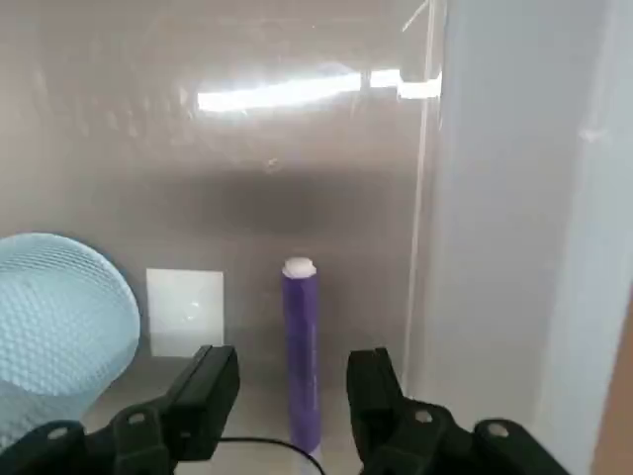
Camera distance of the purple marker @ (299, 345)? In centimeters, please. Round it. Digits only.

18

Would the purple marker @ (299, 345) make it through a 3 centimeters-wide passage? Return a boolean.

true

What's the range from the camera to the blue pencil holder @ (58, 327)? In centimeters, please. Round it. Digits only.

13

